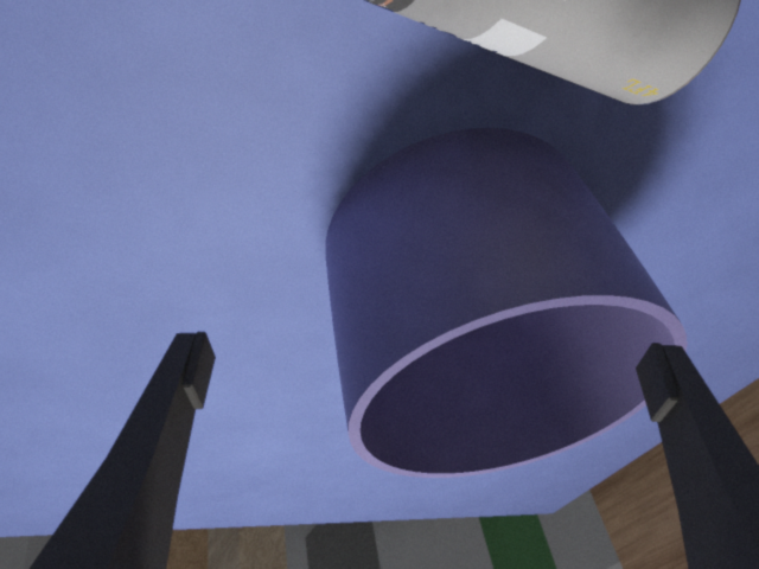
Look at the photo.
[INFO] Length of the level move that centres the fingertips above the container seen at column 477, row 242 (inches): 4
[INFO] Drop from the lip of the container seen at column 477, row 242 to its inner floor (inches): 4
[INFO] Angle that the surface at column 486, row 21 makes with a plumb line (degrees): 58
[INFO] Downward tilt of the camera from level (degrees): 39
